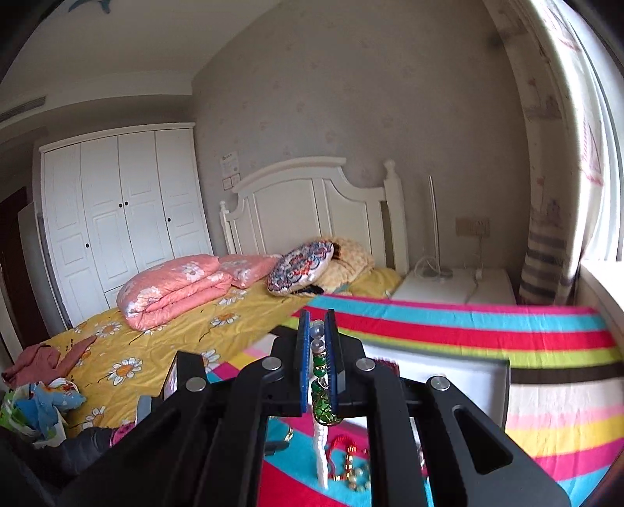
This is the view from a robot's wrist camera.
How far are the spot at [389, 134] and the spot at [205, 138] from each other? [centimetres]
About 184.3 centimetres.
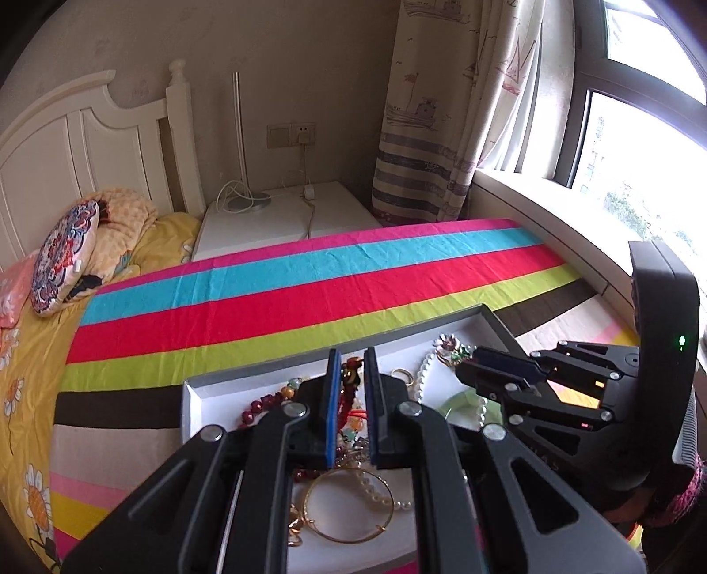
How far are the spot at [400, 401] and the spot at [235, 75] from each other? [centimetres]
About 93.5 centimetres.
